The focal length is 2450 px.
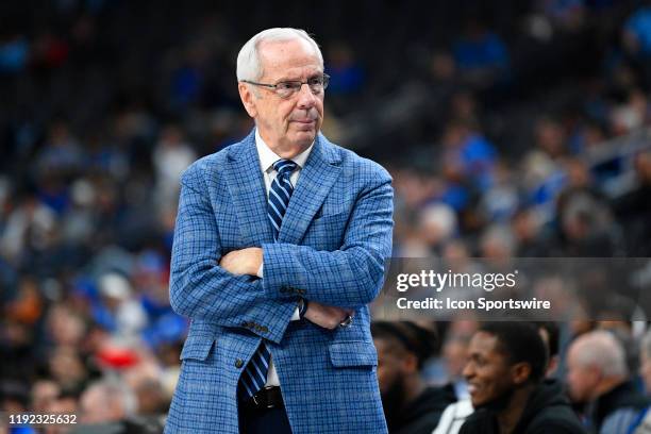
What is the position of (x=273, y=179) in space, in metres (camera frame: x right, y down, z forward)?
(-0.15, -0.11, 7.06)

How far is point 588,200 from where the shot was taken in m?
18.0

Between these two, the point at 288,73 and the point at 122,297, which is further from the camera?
the point at 122,297

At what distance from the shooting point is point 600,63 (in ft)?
81.8

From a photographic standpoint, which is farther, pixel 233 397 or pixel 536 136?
pixel 536 136

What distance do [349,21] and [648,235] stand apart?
15.0 metres

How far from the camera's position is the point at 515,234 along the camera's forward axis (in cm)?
1981

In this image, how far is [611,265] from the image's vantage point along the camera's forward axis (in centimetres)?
931

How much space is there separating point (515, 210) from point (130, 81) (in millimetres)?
10727

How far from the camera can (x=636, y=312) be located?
9.31m

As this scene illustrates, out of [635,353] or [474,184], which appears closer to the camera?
[635,353]

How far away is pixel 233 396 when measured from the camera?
21.8 feet

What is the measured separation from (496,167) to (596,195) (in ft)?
14.7

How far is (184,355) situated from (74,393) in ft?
23.8

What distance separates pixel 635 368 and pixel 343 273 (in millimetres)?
2991

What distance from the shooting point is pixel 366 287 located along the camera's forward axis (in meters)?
6.66

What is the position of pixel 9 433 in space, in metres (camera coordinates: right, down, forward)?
(-1.20, 0.82, 9.31)

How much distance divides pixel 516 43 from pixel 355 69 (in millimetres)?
2265

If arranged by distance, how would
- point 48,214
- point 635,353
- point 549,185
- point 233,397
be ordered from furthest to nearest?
point 48,214
point 549,185
point 635,353
point 233,397

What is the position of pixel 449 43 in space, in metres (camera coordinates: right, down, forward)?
(1.50, -2.11, 29.70)

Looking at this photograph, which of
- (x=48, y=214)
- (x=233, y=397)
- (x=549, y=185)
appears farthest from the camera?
(x=48, y=214)

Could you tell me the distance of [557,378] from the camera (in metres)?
9.19

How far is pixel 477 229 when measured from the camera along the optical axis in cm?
2180
